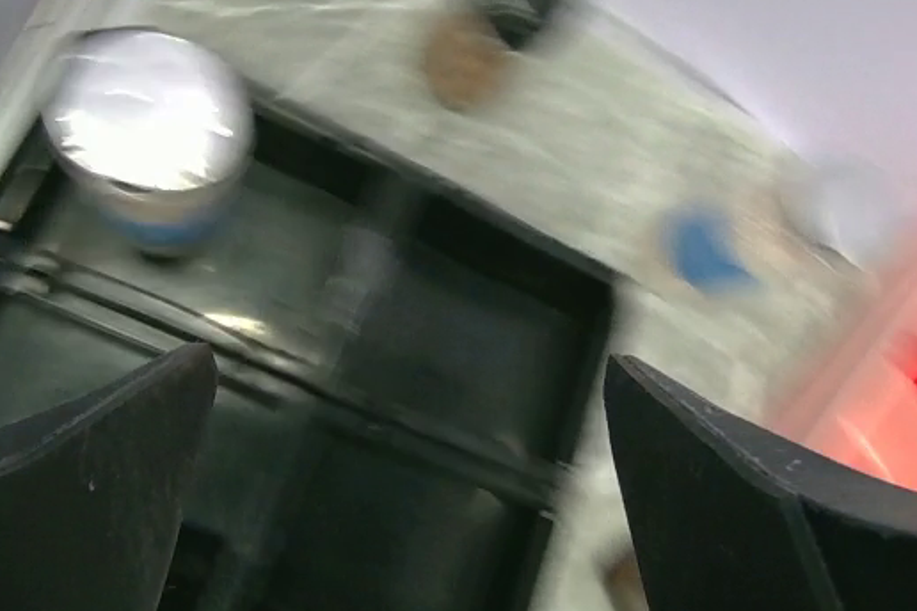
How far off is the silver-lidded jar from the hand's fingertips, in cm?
15 cm
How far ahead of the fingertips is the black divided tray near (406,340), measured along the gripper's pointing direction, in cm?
16 cm
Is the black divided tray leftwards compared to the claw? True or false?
true
